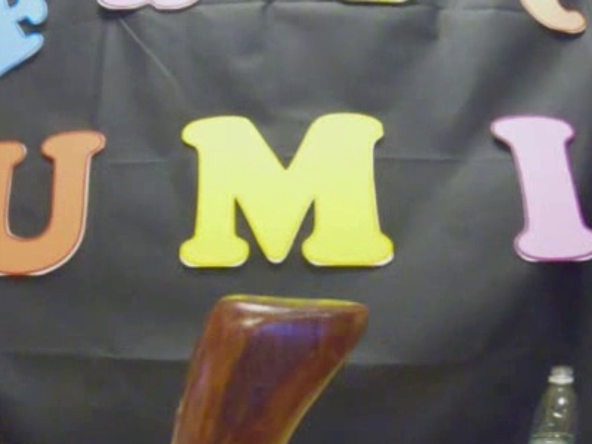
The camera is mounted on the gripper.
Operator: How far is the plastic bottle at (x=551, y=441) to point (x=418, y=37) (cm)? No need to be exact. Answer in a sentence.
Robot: The estimated distance from point (x=418, y=37) to the plastic bottle at (x=551, y=441) is 79 cm.
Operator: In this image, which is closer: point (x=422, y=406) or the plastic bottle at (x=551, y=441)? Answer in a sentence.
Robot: Between point (x=422, y=406) and the plastic bottle at (x=551, y=441), the one more in the foreground is the plastic bottle at (x=551, y=441).
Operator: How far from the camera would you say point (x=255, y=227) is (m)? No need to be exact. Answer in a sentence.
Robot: Along the camera's viewing axis, point (x=255, y=227) is 0.78 m out.
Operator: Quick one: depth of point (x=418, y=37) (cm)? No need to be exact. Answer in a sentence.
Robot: Measured from the camera, point (x=418, y=37) is 85 cm away.
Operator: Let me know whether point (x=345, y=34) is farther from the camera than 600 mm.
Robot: yep
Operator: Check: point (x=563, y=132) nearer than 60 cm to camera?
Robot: nope
